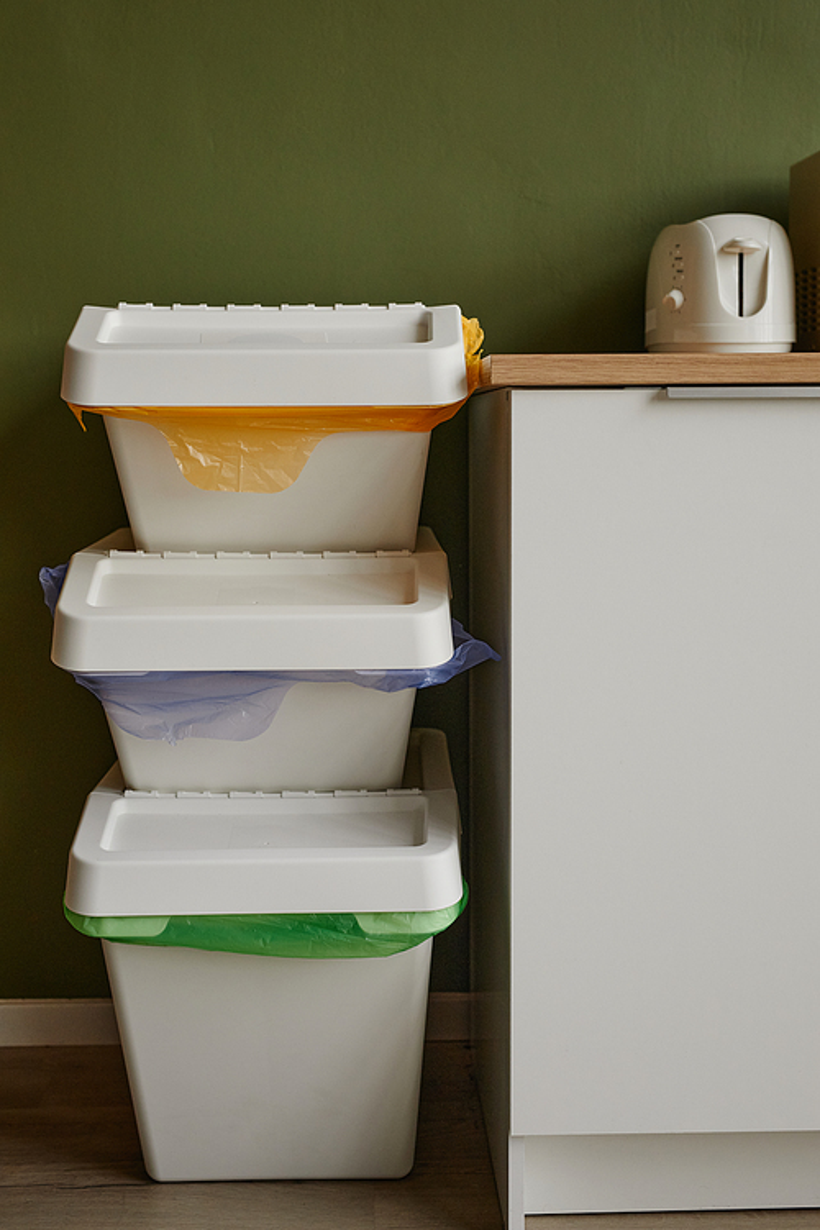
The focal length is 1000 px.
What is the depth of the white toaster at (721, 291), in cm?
114.6
